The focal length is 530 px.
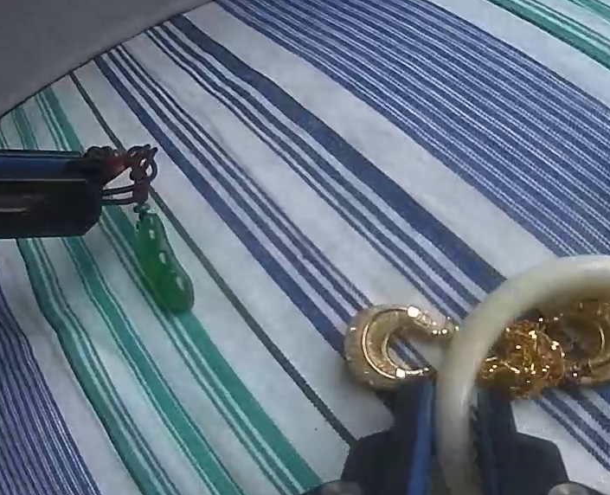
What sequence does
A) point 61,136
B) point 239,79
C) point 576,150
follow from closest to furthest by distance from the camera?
point 576,150 → point 239,79 → point 61,136

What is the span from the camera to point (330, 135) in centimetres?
17.3

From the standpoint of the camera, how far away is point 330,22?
0.652 ft

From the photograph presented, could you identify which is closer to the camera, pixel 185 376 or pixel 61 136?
pixel 185 376

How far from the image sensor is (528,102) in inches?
6.04

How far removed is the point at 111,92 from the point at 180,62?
3.7cm

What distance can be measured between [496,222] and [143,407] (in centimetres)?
11.9

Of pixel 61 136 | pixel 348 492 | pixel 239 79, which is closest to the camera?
pixel 348 492

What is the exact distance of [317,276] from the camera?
0.153 m

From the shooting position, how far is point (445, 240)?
0.471 ft

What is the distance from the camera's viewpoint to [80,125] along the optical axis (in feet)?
0.736

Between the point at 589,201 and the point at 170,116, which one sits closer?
the point at 589,201

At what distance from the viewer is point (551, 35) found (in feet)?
0.532

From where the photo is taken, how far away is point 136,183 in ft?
0.523

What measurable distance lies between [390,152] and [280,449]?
0.093 metres

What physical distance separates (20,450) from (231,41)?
179 millimetres

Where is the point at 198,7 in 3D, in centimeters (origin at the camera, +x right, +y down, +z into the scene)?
(-5.7, -11.2, 23.4)

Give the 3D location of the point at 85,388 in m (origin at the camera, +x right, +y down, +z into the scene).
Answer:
(-0.077, 0.046, 0.165)

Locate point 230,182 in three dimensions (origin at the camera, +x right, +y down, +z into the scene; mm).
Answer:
(-26, -22, 178)

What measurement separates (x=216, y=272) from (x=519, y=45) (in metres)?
0.127

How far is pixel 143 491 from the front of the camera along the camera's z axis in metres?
0.144

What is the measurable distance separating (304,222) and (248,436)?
6.5 cm

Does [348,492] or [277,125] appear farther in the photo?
[277,125]
